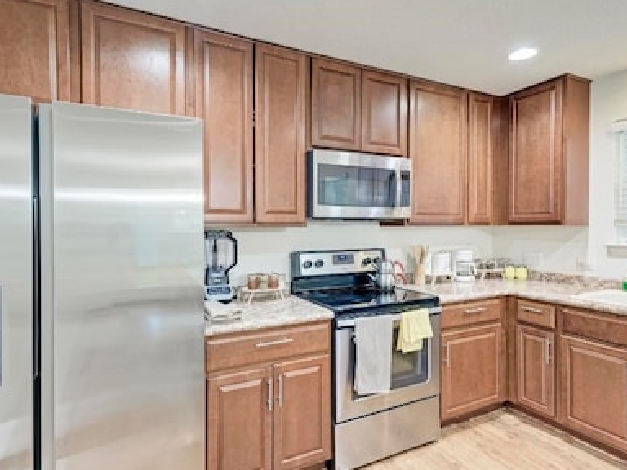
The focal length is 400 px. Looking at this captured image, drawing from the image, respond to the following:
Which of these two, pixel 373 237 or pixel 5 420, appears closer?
pixel 5 420

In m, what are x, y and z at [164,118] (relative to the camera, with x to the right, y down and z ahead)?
(-0.56, -0.44, 1.51)

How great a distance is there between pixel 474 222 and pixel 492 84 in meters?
1.09

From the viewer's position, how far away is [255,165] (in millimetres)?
2347

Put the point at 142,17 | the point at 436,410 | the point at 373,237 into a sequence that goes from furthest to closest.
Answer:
1. the point at 373,237
2. the point at 436,410
3. the point at 142,17

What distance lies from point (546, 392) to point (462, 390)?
1.78 ft

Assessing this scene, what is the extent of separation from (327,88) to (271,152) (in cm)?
58

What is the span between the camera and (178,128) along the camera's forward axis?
154 centimetres

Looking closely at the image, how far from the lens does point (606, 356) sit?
2.31 meters

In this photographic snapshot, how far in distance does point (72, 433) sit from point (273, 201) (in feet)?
4.75

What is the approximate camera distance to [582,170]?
294 cm

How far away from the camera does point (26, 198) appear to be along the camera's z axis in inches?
51.9

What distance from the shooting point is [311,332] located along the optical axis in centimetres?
214

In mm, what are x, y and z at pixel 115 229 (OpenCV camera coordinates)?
(-701, -24, 1445)

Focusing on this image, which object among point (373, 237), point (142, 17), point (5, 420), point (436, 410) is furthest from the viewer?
point (373, 237)

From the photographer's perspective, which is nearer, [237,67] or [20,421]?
[20,421]

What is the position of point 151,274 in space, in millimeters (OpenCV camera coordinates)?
(-597, 144, 1506)

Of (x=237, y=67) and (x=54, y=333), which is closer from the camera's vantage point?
(x=54, y=333)

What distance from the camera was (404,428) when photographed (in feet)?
7.93

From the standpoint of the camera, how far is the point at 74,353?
140 cm

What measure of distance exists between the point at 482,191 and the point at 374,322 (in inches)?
66.1

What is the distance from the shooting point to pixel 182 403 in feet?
5.19

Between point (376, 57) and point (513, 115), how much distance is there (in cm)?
141
